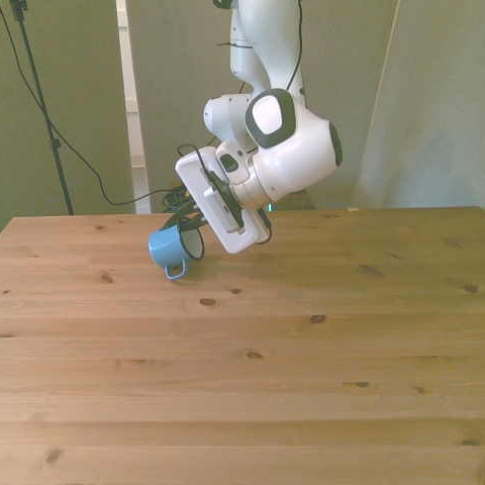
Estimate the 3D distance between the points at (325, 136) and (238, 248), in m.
0.242
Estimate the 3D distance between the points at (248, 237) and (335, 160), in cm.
19.8
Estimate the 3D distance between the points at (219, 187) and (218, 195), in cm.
1.5
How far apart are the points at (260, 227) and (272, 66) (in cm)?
31.8
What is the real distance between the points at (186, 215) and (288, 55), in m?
0.356
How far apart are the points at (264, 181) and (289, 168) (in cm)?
4.4
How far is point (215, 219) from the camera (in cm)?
71.2
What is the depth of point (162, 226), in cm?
75.5
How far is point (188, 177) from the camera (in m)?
0.688
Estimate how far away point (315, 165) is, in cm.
60.2
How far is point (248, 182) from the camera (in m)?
0.642
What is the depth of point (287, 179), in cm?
62.2
